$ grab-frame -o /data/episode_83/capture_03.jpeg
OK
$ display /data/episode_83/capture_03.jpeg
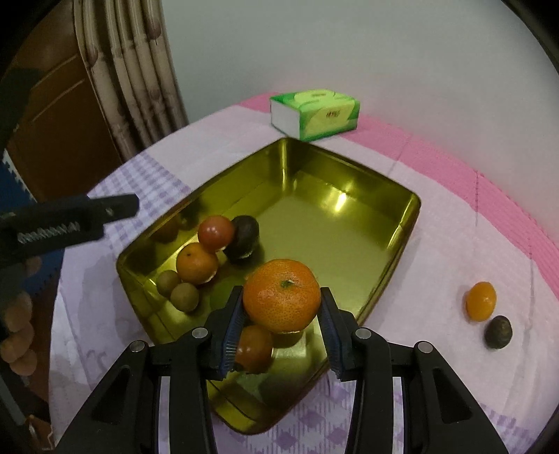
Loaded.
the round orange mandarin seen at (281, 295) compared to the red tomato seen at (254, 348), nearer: the round orange mandarin
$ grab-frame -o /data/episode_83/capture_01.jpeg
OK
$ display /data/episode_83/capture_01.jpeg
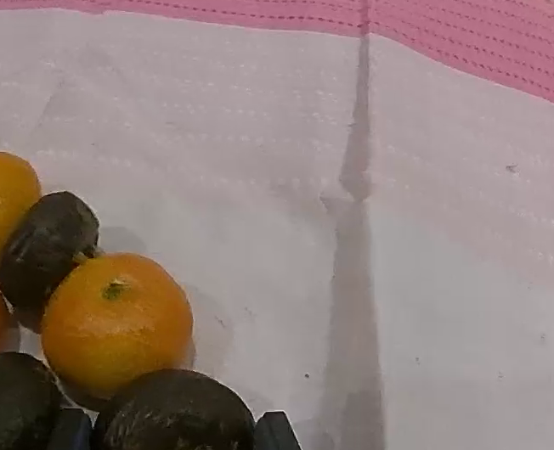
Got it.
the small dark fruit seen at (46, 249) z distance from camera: 13.5 cm
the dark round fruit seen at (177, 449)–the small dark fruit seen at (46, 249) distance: 6.8 cm
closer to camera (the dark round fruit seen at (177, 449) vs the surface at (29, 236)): the dark round fruit seen at (177, 449)
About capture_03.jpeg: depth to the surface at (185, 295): 15.6 cm
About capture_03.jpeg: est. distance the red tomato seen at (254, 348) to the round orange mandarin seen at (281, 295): 5.6 cm
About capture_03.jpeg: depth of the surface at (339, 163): 22.1 cm
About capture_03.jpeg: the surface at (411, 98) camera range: 30.4 cm
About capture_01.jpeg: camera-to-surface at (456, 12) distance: 31.1 cm
